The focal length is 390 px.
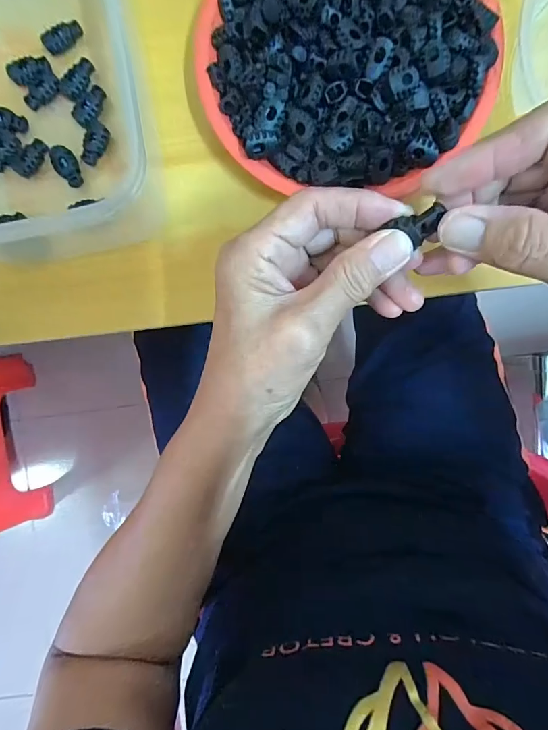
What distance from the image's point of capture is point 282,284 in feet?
0.589

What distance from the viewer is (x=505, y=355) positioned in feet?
2.099

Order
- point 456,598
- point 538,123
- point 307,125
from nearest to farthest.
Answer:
point 538,123 → point 307,125 → point 456,598

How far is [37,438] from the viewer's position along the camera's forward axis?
2.808ft

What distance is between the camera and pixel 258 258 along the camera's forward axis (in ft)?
0.564

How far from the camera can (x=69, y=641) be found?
247 millimetres

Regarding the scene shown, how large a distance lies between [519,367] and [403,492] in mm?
374

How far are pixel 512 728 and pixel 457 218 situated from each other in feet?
0.745

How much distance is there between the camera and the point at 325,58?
0.819ft

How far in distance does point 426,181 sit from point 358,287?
0.165 ft

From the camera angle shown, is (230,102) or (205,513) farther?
(230,102)

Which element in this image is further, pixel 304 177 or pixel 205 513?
pixel 304 177

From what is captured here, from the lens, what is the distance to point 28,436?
33.01 inches

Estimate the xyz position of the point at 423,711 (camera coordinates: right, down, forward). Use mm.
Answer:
(71, 165, 186)

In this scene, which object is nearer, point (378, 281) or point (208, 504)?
point (378, 281)

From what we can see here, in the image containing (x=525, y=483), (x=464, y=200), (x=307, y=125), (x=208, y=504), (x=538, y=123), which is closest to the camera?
(x=538, y=123)

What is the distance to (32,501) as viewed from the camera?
0.807 metres

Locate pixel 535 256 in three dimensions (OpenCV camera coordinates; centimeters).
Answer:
(9.8, -4.0, 14.6)

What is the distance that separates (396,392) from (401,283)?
10.31 inches

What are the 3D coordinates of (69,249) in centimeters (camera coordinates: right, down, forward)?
(-15.4, -8.7, 29.4)

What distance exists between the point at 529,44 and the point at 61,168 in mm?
341

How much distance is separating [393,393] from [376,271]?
279 millimetres

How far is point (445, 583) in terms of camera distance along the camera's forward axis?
0.322m
